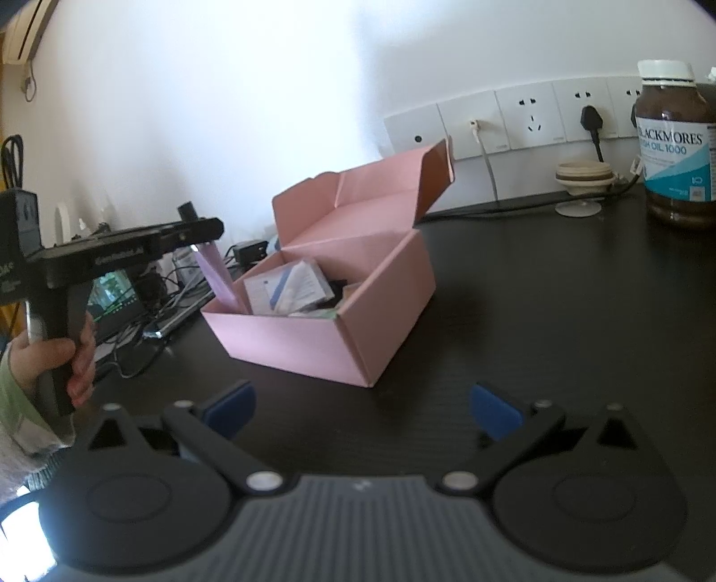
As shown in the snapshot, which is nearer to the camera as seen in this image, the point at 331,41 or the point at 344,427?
the point at 344,427

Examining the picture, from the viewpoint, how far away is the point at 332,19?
370 millimetres

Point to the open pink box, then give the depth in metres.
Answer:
[313, 341], 0.206 metres

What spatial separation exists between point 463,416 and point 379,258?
164 millimetres

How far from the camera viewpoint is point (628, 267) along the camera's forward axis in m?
0.20

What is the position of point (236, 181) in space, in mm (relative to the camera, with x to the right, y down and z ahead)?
(-249, -249, 603)

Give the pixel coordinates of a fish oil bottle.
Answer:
[674, 144]

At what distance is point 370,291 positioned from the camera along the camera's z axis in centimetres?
19.8

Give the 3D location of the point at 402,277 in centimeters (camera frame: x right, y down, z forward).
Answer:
(2.9, -1.9, 22.9)

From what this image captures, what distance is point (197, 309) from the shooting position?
1.554 ft

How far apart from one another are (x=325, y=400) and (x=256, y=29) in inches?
23.64

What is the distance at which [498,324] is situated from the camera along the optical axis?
214mm

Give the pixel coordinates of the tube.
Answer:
(219,276)

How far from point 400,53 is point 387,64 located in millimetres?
27

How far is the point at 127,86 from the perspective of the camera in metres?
0.55

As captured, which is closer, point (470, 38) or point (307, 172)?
point (470, 38)

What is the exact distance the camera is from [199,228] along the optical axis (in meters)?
0.20

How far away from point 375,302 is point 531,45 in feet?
1.38

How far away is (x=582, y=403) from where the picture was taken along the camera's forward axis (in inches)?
5.31

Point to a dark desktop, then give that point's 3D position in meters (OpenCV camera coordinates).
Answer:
(558, 313), at (0.134, 0.006, 0.197)

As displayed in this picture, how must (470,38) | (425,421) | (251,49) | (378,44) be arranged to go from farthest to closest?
(251,49) > (378,44) > (470,38) > (425,421)
